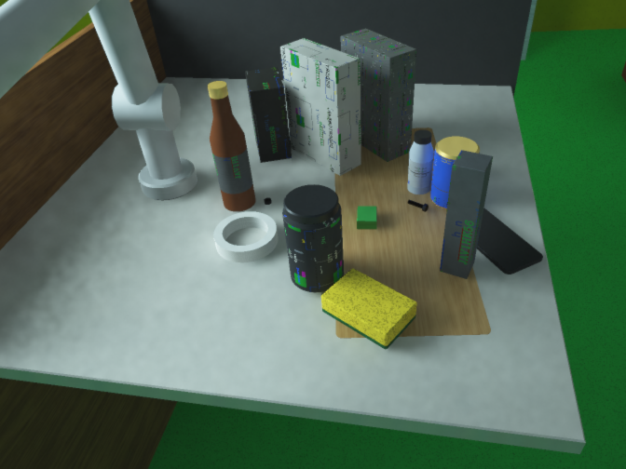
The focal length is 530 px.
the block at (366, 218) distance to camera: 896 mm
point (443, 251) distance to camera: 784 mm
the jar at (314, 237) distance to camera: 720 mm
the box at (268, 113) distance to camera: 1024 mm
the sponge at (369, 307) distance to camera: 724 mm
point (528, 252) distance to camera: 819 mm
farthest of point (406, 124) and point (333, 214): Point (406, 124)
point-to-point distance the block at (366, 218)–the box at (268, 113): 300 mm
